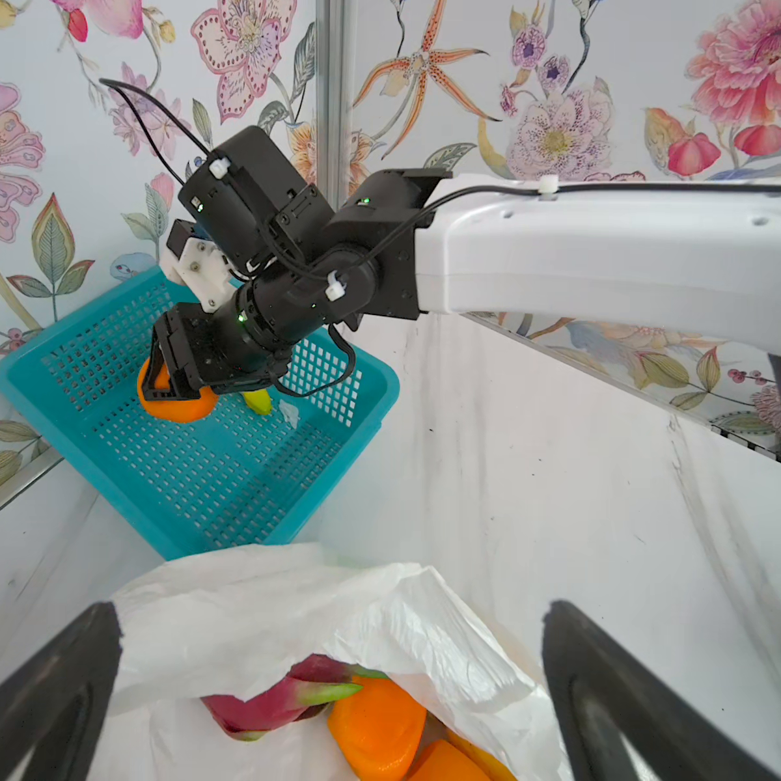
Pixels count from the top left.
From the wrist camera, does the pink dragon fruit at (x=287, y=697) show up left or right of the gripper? left
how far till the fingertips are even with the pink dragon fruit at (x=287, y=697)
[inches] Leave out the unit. 4.6
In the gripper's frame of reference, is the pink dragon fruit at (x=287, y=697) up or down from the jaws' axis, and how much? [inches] 9.0 down
